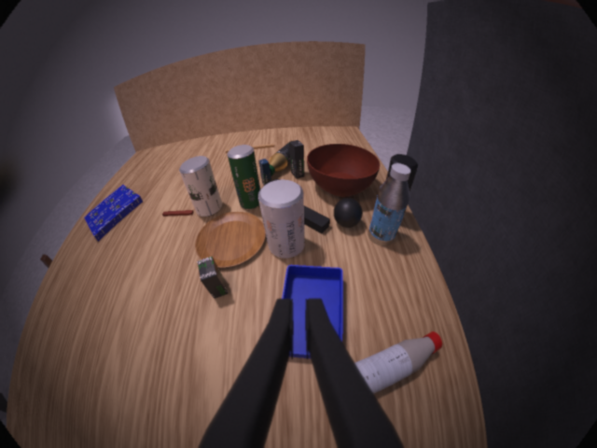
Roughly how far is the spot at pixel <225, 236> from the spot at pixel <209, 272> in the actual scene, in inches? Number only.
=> 5
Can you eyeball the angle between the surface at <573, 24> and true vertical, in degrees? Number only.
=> 0
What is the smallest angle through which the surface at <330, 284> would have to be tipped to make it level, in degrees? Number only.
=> 0
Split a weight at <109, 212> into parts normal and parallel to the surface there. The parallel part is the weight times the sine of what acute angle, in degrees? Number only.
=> 0
